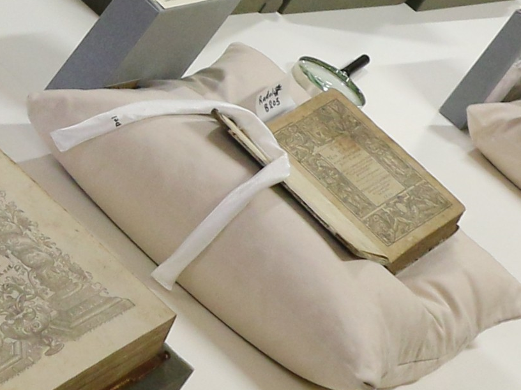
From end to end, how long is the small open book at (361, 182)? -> 0.22 metres
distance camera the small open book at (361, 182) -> 1.58 metres
